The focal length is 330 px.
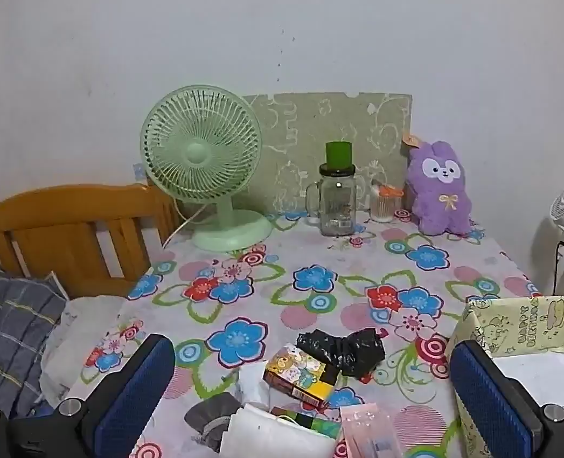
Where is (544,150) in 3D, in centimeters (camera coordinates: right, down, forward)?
(70.5, -22.5, 67.6)

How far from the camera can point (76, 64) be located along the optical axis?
0.671 metres

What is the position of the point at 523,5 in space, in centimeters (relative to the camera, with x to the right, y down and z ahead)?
(58.6, -58.0, 51.9)

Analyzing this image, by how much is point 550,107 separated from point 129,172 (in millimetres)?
1130

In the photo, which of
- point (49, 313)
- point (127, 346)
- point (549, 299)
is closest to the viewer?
point (549, 299)

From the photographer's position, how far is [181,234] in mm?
745

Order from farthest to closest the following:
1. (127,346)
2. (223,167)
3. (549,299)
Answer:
(223,167) → (127,346) → (549,299)

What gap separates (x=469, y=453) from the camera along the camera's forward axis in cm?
22.1

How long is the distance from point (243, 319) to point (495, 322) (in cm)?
33.4

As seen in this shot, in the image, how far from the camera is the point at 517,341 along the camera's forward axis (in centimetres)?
30.1

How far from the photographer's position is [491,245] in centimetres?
58.6

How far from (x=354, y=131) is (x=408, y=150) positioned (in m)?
0.135

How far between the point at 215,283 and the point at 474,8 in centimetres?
83.1

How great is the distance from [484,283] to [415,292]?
0.132m

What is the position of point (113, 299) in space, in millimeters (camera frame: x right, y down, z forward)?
(-380, 152, 663)

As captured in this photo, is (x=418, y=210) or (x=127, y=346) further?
(x=418, y=210)

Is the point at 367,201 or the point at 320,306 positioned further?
the point at 367,201

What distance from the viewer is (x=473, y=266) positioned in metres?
0.527

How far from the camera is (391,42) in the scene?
0.624 meters

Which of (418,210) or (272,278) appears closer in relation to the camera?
(272,278)

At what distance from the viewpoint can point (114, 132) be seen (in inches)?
29.51

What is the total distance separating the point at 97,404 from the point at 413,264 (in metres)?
0.561

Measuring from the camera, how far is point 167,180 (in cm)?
56.6
